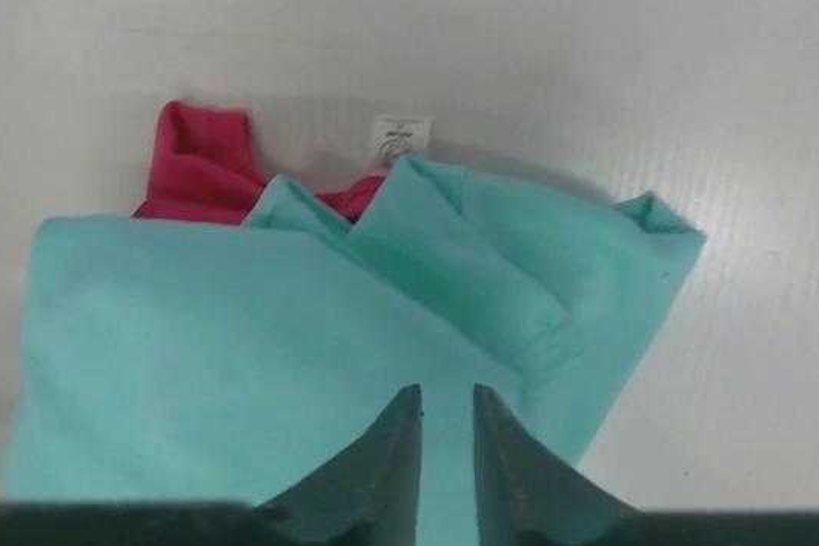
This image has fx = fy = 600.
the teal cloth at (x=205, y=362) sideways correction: Left: 0.080 m.
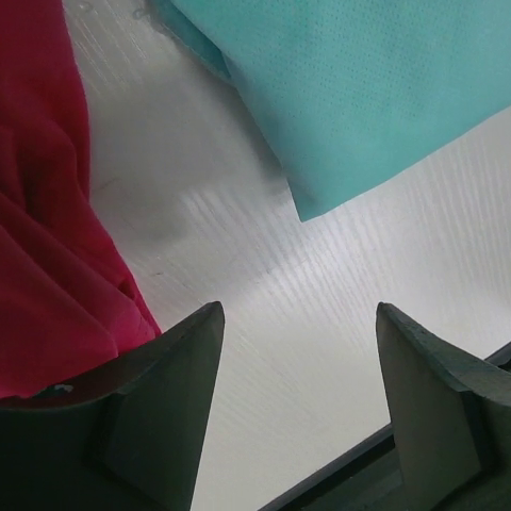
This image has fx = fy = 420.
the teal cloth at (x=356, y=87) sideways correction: Right: 0.017 m.
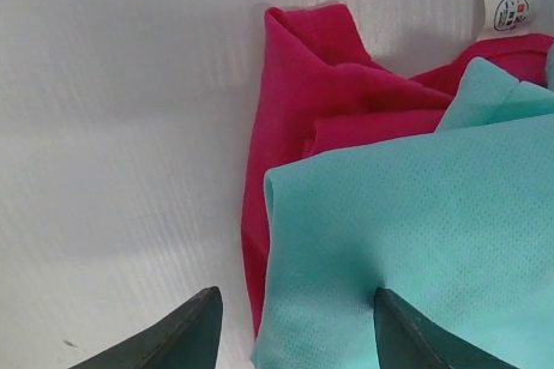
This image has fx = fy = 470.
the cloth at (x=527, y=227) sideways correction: Right: 0.069 m.
